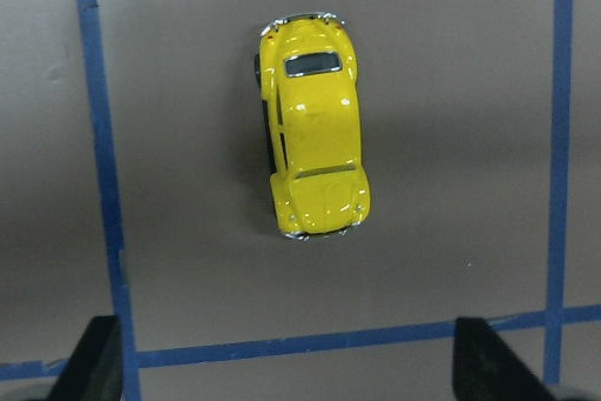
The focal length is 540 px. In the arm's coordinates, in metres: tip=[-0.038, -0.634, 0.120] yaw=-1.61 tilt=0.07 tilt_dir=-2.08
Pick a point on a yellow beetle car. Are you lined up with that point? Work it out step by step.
Yellow beetle car: at (305, 62)
Where the gripper would land: (249, 207)
Error right in the picture ≈ 0.025 m
Error up in the picture ≈ 0.076 m
Picture right, in the arm's axes = (cos(yaw), sin(yaw)) = (cos(-1.61), sin(-1.61)) = (-0.039, -0.999)
Picture up, in the arm's axes = (-sin(yaw), cos(yaw)) = (0.999, -0.039)
Move = error right × picture right + error up × picture up = 0.025 × (-0.039, -0.999) + 0.076 × (0.999, -0.039) = (0.075, -0.028) m
New position = tip + move = (-0.038, -0.634) + (0.075, -0.028) = (0.037, -0.662) m
Distance to move = √(0.075² + (-0.028)²) = 0.080 m
Lined up (within 0.02 m)? 0.080 ≥ 0.02, so no
